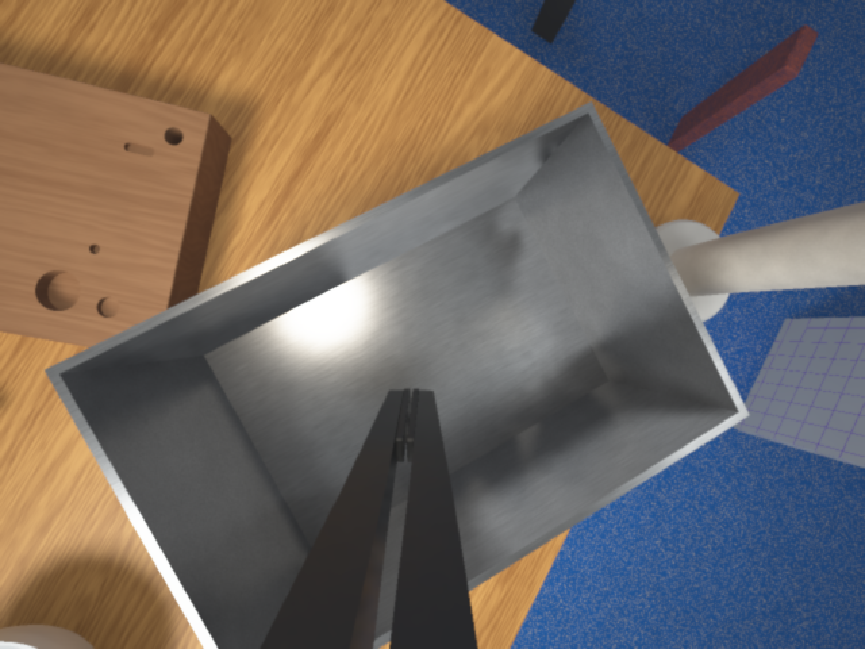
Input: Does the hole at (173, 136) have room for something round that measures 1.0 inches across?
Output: No.
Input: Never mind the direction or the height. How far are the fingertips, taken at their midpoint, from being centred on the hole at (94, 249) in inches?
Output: 8.9 inches.
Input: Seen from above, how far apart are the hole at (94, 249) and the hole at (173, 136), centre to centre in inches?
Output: 3.7 inches.
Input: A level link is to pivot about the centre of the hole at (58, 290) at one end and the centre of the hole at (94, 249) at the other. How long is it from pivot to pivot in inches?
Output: 1.4 inches.
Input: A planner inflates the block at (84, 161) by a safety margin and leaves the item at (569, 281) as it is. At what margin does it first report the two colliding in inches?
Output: 0.4 inches.
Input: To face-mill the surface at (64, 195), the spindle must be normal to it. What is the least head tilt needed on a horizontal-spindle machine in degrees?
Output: 90°.
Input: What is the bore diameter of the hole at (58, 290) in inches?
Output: 1.1 inches.
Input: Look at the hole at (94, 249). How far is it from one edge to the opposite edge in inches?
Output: 0.3 inches.
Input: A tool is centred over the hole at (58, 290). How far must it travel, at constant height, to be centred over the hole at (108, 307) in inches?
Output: 1.3 inches.
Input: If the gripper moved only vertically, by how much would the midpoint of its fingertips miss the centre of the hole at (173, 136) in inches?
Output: 9.0 inches.
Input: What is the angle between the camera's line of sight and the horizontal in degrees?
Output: 84°.
